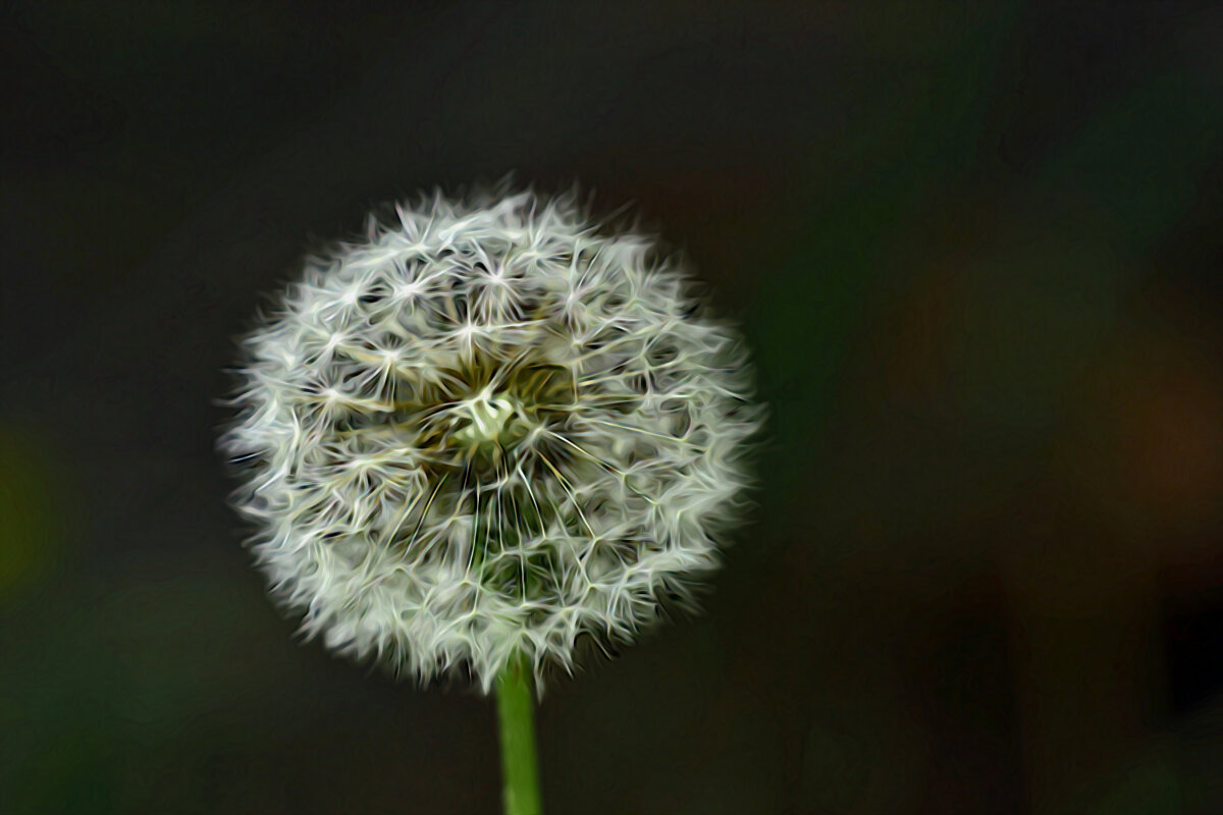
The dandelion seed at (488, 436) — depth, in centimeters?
Approximately 8.2 cm.
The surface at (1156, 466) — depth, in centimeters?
Approximately 11.4 cm.
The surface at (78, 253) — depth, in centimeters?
Approximately 11.9 cm.
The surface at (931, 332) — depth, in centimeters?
Approximately 11.9 cm.
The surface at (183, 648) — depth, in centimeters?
Approximately 11.6 cm.
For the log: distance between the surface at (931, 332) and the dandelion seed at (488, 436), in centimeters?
Approximately 6.0 cm.
